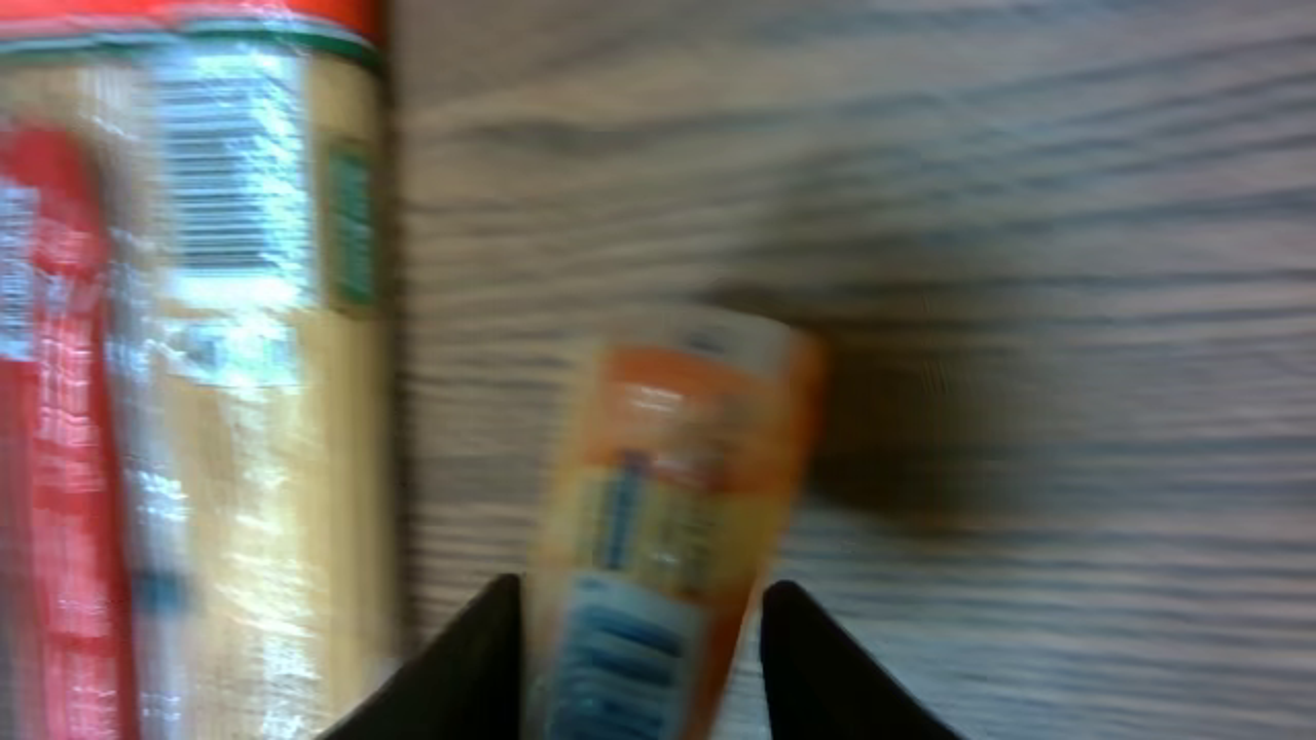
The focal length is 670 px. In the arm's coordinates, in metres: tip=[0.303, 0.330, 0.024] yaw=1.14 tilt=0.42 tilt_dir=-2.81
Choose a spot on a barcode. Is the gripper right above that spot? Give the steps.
Barcode: at (231, 116)
Going straight down, the gripper lands at: (650, 612)
Offset right in the image ≈ -0.079 m
Offset up in the image ≈ 0.075 m
Image right, in the arm's axes = (cos(yaw), sin(yaw)) = (cos(1.14), sin(1.14)) = (0.418, 0.909)
Image up, in the arm's axes = (-sin(yaw), cos(yaw)) = (-0.909, 0.418)
Move = offset right × image right + offset up × image up = -0.079 × (0.418, 0.909) + 0.075 × (-0.909, 0.418) = (-0.101, -0.040) m
New position = tip + move = (0.303, 0.330) + (-0.101, -0.040) = (0.202, 0.290) m
Length of the move = √((-0.101)² + (-0.040)²) = 0.109 m
Lined up (within 0.02 m)? 0.109 ≥ 0.02, so no
